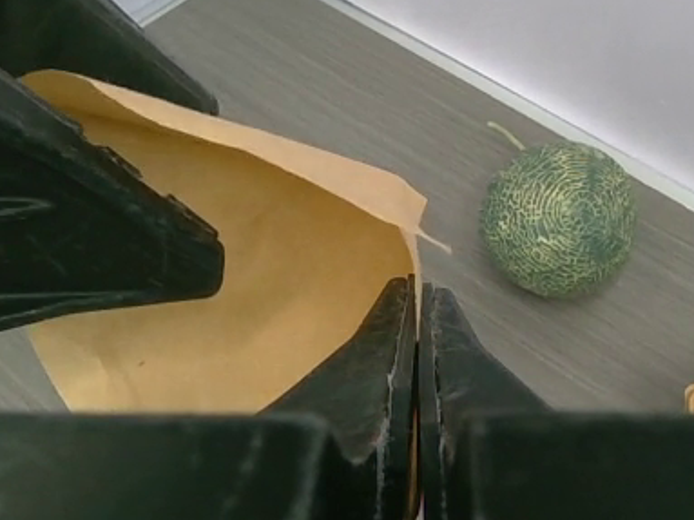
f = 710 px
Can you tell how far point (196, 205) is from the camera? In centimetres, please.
roughly 17.3 cm

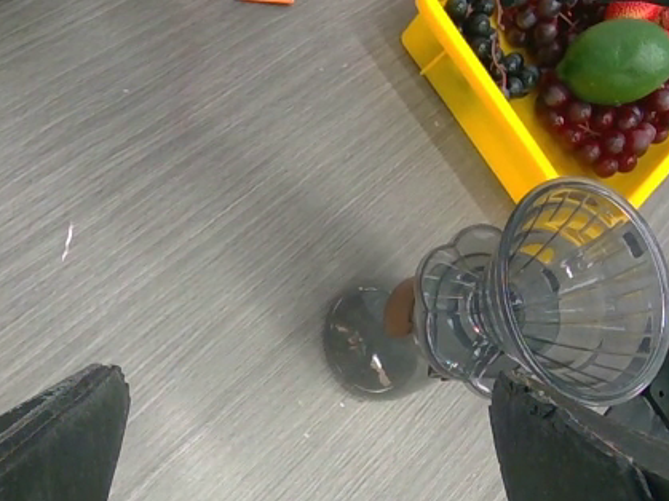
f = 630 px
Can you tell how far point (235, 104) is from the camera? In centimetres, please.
roughly 46.4 cm

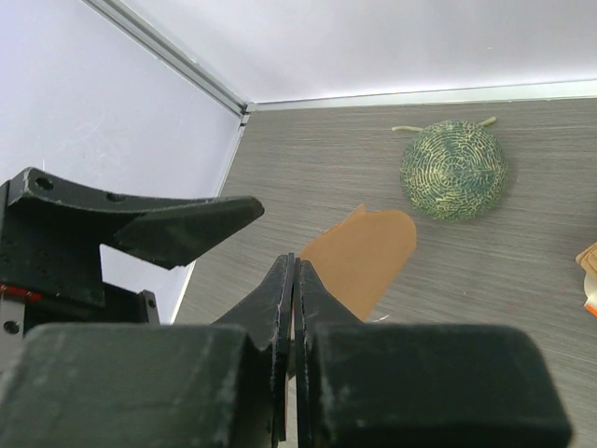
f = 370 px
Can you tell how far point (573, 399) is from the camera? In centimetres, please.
roughly 35.8 cm

